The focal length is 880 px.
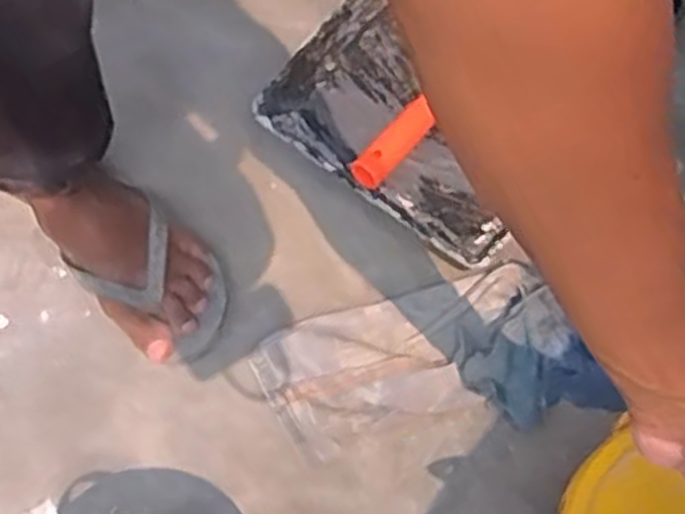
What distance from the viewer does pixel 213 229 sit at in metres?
0.83

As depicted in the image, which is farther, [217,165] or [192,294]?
[217,165]

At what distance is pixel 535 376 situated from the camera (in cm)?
73.3

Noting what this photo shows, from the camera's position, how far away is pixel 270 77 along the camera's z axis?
0.90 meters

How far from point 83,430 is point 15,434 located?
0.06 metres

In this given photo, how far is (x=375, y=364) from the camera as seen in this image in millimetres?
734

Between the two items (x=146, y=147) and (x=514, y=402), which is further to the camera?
(x=146, y=147)

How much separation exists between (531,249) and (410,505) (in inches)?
17.22

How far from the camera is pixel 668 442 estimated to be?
376mm

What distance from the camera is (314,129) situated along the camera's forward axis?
853mm

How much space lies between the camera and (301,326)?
76.1 centimetres

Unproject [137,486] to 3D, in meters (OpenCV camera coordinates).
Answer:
(-0.191, 0.214, 0.821)

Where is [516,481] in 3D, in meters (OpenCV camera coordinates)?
(0.148, 0.190, 0.733)

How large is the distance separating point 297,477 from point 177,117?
38.4cm

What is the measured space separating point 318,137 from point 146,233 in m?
0.19

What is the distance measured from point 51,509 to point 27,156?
0.29 m

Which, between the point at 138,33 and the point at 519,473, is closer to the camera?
the point at 519,473

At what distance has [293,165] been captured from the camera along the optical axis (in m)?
0.87

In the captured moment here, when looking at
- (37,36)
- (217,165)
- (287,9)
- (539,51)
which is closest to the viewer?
(539,51)

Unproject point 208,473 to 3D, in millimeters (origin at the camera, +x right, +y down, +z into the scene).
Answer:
(-111, 179, 726)

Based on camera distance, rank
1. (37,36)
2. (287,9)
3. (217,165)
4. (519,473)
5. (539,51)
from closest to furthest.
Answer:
(539,51)
(37,36)
(519,473)
(217,165)
(287,9)

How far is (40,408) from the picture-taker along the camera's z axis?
2.483ft

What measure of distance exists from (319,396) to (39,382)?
0.24 meters
